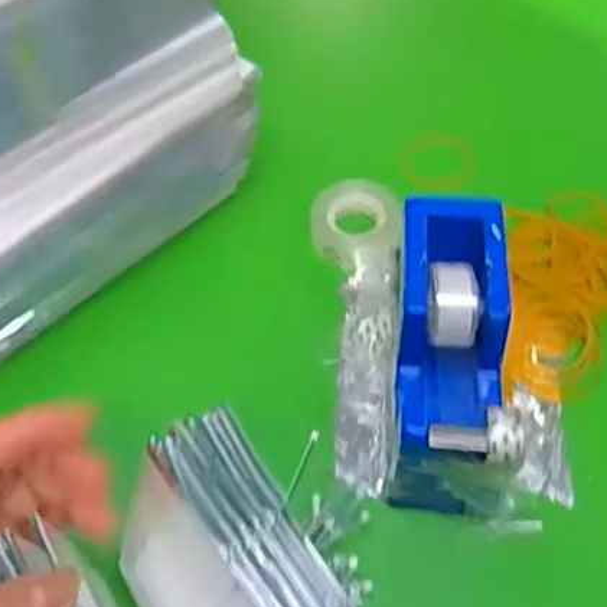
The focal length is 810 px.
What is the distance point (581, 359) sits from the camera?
42.8cm

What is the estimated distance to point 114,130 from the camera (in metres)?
0.363

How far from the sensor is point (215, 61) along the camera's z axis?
382 mm

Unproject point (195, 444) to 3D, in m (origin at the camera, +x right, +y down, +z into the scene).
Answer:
(-0.038, 0.049, 0.296)

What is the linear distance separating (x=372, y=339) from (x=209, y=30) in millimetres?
180

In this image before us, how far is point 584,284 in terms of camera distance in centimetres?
44.5

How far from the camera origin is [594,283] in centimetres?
44.6

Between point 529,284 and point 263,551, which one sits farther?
point 529,284

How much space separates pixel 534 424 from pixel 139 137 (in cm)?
23.7

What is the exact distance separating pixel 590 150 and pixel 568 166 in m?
0.022

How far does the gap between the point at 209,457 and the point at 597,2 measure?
552 millimetres

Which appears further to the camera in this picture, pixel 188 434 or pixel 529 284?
pixel 529 284

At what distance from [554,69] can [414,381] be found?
407 mm

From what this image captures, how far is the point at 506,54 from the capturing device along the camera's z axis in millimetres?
695

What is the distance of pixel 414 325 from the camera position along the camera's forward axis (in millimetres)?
371

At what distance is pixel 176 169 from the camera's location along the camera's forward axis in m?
0.409

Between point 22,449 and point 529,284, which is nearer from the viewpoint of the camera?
point 22,449

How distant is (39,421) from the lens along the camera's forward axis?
0.940 feet

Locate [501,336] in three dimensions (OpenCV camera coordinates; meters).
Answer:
(0.088, 0.014, 0.369)

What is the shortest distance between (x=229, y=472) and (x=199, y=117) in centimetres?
18.3

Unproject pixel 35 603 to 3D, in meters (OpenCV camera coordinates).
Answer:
(-0.079, 0.087, 0.252)
